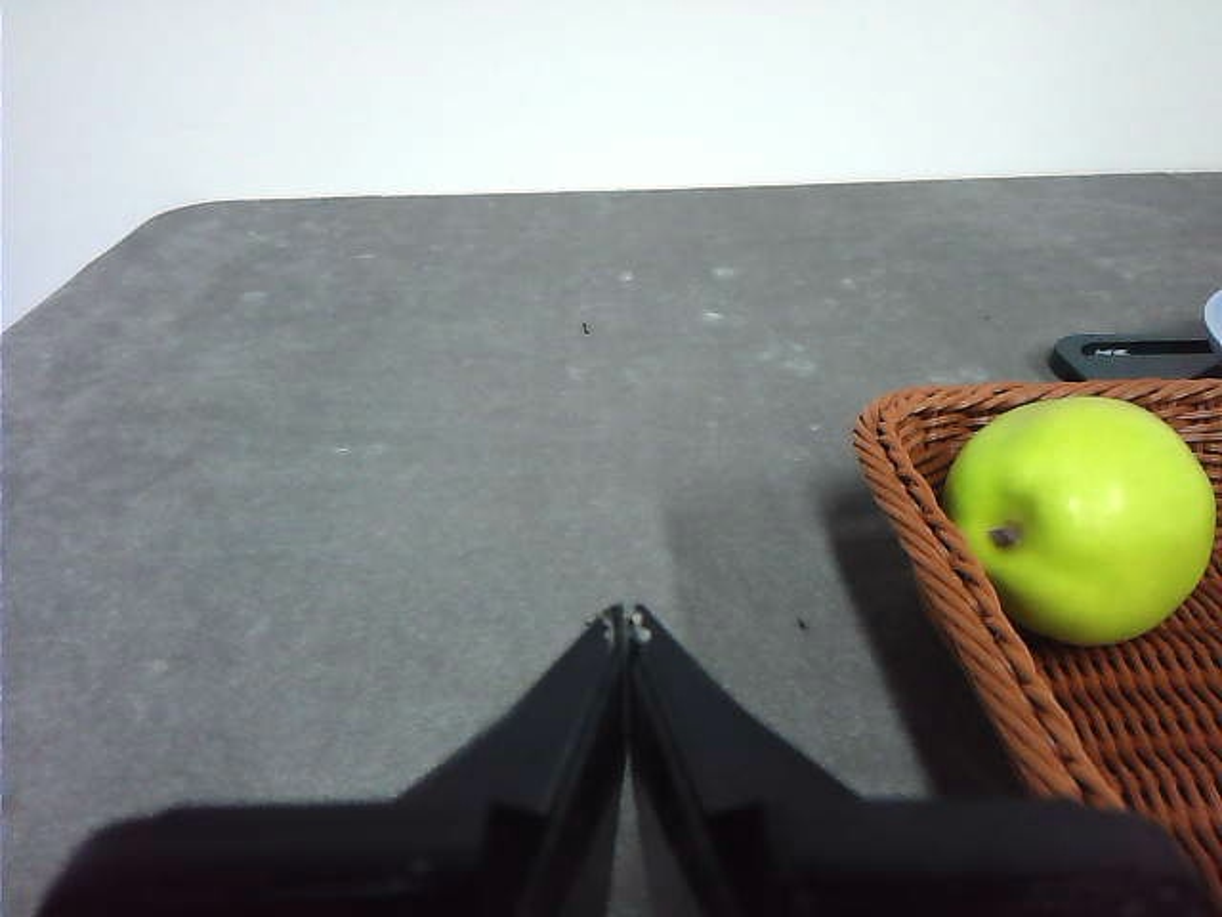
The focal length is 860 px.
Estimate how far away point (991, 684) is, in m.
0.193
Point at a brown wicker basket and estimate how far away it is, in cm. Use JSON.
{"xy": [1110, 726], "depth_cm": 24.4}
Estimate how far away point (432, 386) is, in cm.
44.7
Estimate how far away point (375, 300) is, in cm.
54.5
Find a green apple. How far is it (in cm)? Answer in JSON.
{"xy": [1079, 501], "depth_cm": 23.1}
